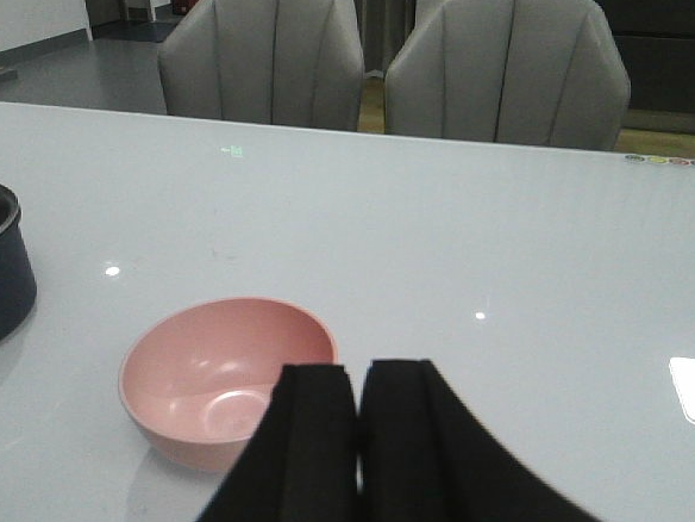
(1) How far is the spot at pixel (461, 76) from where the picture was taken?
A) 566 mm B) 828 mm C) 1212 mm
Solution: C
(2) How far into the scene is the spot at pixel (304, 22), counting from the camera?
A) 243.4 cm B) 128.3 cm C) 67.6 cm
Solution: B
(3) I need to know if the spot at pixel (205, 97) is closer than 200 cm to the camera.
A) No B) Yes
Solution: B
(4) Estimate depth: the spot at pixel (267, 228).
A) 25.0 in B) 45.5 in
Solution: A
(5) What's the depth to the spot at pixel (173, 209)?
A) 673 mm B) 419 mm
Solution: A
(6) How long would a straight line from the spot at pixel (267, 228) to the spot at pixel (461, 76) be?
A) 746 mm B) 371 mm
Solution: A
